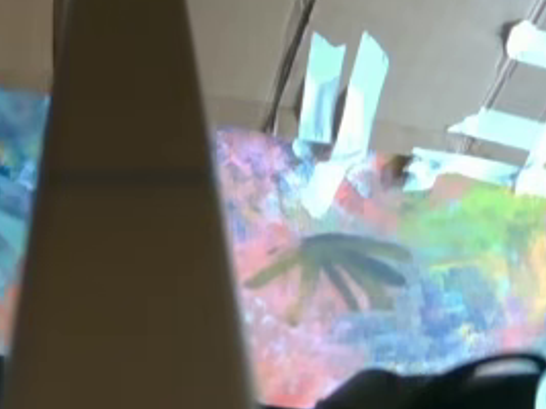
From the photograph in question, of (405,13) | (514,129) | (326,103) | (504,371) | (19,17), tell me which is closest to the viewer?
(504,371)

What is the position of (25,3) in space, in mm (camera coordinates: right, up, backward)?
(-337, 276, -849)

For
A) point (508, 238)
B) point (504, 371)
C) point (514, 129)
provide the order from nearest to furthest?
point (504, 371), point (514, 129), point (508, 238)

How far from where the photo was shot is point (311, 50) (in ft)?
3.169

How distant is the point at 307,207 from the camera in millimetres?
1157

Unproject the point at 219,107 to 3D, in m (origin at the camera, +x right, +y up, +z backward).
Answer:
(-0.082, 0.148, -1.005)

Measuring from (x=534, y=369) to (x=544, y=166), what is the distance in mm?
912

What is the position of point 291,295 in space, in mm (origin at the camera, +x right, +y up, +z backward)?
(27, -166, -1288)

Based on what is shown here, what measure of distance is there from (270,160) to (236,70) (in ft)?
0.577

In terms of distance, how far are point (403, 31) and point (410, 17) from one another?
0.87 inches

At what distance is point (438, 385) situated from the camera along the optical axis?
33.5 centimetres

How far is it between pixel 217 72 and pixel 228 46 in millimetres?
45

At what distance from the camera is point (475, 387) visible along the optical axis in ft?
1.059

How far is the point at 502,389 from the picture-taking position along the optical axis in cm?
31.5

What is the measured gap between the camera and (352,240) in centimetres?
121.9

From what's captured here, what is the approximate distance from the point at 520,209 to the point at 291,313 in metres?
0.438

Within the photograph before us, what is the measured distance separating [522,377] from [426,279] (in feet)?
3.290

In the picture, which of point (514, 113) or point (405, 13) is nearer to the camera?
point (405, 13)

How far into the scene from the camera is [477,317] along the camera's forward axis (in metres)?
1.392

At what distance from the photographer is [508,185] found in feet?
3.883

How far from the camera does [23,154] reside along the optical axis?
39.71 inches

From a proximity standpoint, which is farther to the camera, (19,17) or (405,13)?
(405,13)

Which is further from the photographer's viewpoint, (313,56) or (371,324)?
(371,324)
